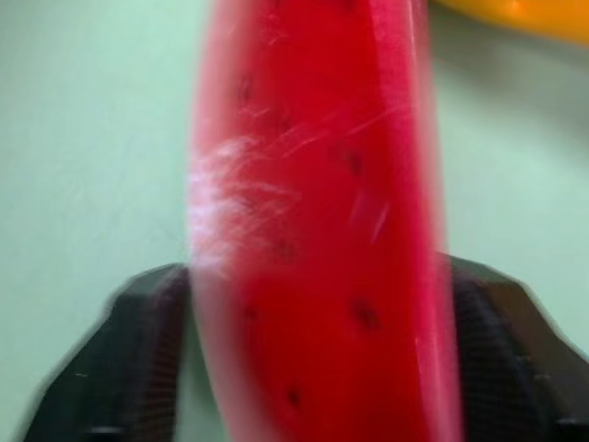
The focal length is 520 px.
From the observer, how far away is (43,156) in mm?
110

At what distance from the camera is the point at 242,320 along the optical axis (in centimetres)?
8.5

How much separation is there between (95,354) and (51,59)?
0.270ft

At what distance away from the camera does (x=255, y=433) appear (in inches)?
3.31

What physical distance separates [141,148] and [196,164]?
15 millimetres

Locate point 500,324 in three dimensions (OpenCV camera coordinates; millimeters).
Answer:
(27, 14, 70)

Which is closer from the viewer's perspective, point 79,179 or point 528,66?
point 79,179

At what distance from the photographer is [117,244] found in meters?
0.106

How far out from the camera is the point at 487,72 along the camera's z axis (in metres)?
0.143

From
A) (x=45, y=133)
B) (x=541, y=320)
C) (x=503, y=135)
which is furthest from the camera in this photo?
(x=503, y=135)

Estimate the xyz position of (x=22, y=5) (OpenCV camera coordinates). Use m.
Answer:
(-0.066, -0.053, 0.123)

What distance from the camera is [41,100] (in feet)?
0.376

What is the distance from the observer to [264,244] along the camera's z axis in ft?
0.278

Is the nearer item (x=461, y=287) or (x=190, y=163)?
(x=461, y=287)

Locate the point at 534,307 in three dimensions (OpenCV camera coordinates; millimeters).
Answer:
(33, 12, 73)

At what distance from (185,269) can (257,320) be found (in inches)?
0.96

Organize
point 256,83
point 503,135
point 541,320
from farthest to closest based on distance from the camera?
point 503,135, point 256,83, point 541,320

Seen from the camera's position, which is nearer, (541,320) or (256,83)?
(541,320)

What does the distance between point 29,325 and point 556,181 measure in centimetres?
12.9

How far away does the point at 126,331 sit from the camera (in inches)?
2.78

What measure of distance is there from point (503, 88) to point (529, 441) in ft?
0.343

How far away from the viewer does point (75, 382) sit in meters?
0.064

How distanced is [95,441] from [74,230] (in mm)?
57
